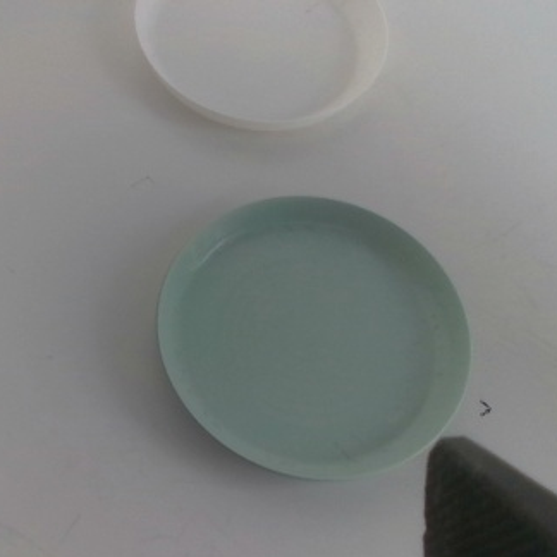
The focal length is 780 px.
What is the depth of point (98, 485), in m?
0.439
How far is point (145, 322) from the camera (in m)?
0.494
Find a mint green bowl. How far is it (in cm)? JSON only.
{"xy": [315, 336], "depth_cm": 48.7}
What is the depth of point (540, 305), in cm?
51.0
